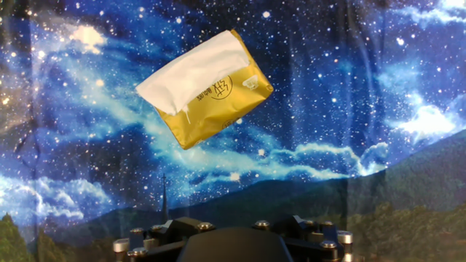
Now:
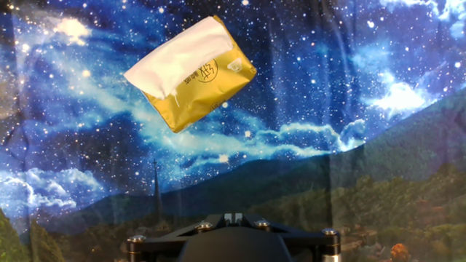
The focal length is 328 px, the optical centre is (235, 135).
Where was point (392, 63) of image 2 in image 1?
[422, 84]
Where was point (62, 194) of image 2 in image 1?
[70, 205]
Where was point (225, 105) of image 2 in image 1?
[239, 121]
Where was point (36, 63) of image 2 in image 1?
[51, 71]
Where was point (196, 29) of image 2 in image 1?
[212, 44]
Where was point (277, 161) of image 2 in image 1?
[291, 182]
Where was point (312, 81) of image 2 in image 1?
[333, 99]
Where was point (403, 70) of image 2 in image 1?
[433, 92]
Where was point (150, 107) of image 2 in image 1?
[161, 121]
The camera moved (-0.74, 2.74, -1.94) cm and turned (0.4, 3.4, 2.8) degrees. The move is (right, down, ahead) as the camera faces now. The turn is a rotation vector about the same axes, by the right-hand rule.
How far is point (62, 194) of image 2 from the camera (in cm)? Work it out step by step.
Match in image 1: (70, 205)
Lens distortion: small
Without the rotation = (70, 205) rotated by (-0.4, -3.4, -2.8) degrees = (48, 218)
Shift in y = 218 - 194 = 24 px
Pixels from centre = 218 - 135 = 83 px
Depth = (focal length * move down - pixels from centre * move ahead) / shift = (328 * 2.74 - 83 * (-1.94)) / 24 = (898.72 - (-161.02)) / 24 = 1059.74 / 24 = 44.2 cm
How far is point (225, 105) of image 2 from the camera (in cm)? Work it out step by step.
Match in image 1: (239, 121)
Lens distortion: small
Without the rotation = (239, 121) rotated by (-0.4, -3.4, -2.8) degrees = (219, 124)
Shift in y = 124 - 105 = 19 px
Pixels from centre = 124 - 135 = -11 px
Depth = (focal length * move down - pixels from centre * move ahead) / shift = (328 * 2.74 - (-11) * (-1.94)) / 19 = (898.72 - 21.34) / 19 = 877.38 / 19 = 46.2 cm
